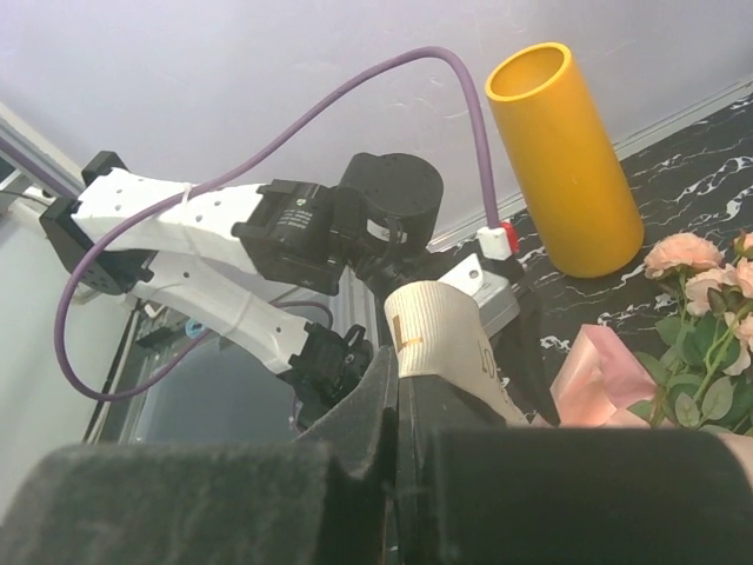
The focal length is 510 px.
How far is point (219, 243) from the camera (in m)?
0.41
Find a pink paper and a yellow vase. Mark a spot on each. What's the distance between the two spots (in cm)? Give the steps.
Pink paper: at (602, 383), depth ≈ 48.3 cm
Yellow vase: at (561, 153), depth ≈ 51.3 cm
Offset in the image plane ≈ 22.8 cm
Depth offset = 51.3 - 48.3 = 3.0 cm
Straight-line distance = √(offset in the image plane² + depth offset²) = √(22.8² + 3.0²) = 23.0 cm
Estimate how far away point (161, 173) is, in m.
0.80
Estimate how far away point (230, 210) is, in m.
0.41
